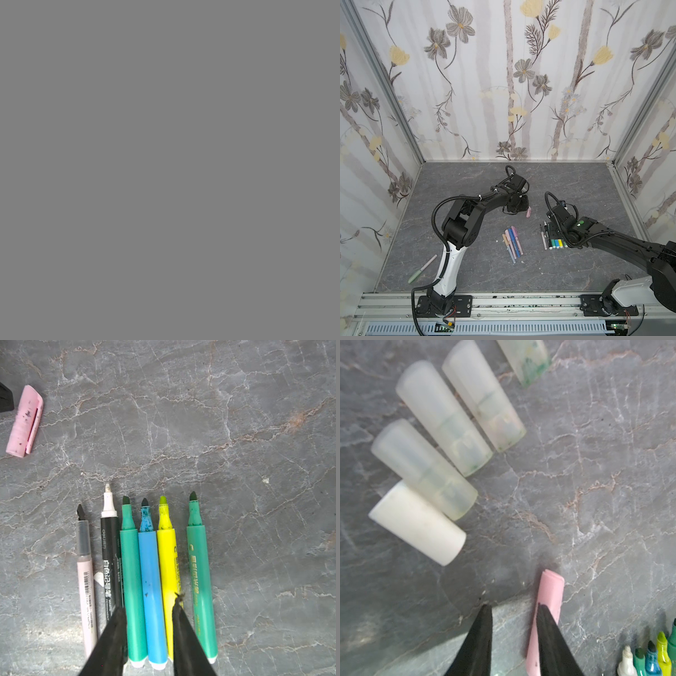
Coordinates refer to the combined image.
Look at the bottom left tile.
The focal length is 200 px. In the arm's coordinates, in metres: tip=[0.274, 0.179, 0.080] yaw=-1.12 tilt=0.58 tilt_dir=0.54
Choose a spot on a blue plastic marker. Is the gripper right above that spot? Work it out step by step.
Blue plastic marker: pixel (149, 580)
Spot straight below the gripper: (149, 586)
Offset right in the image ~ 0.001 m
Offset up in the image ~ 0.004 m
Image right, in the arm's axes = (cos(yaw), sin(yaw)) = (cos(-1.12), sin(-1.12)) = (0.436, -0.900)
Image up, in the arm's axes = (-sin(yaw), cos(yaw)) = (0.900, 0.436)
Move = offset right * image right + offset up * image up = 0.001 * (0.436, -0.900) + 0.004 * (0.900, 0.436) = (0.004, 0.001) m
Goal = tip + move = (0.274, 0.179) + (0.004, 0.001) = (0.278, 0.180) m
Length of the move = sqrt(0.004**2 + 0.001**2) = 0.004 m
Lined up (within 0.02 m)? 0.004 < 0.02, so yes
